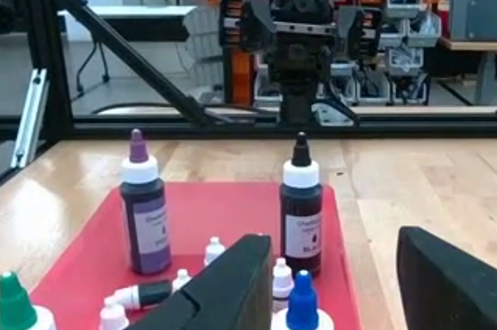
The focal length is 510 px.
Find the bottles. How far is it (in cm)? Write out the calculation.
Position in the image: (298, 212)
Opposite edges: (281, 203), (323, 203)
Apparent size = 323 - 281 = 42 px
True size ~ 3.3 cm
Depth = focal length * true size / apparent size = 510 * 3.3 / 42 = 40.1 cm
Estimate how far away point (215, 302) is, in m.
0.070
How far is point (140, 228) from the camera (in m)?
0.400
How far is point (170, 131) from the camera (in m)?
0.753
